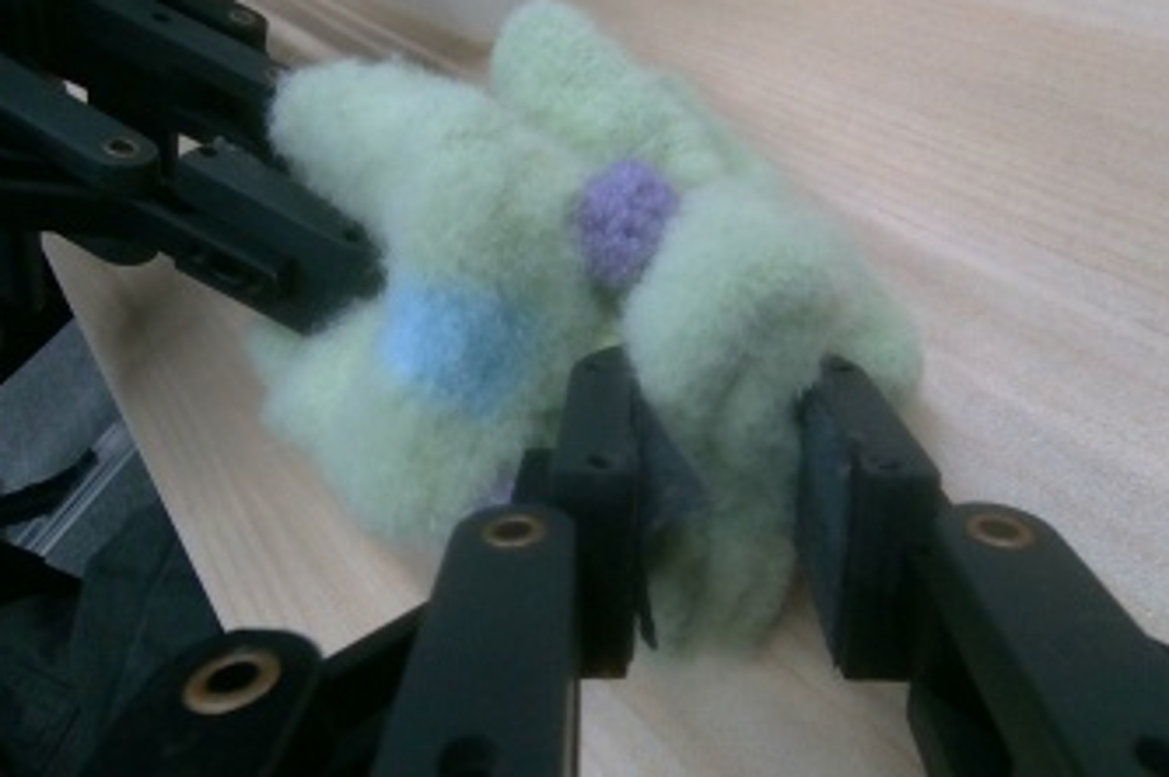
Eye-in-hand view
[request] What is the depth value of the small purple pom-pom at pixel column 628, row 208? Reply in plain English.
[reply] The small purple pom-pom at pixel column 628, row 208 appears at a camera distance of 9.8 cm.
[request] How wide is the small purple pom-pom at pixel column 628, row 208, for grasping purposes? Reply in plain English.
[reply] Measured across, the small purple pom-pom at pixel column 628, row 208 comes to 1.1 cm.
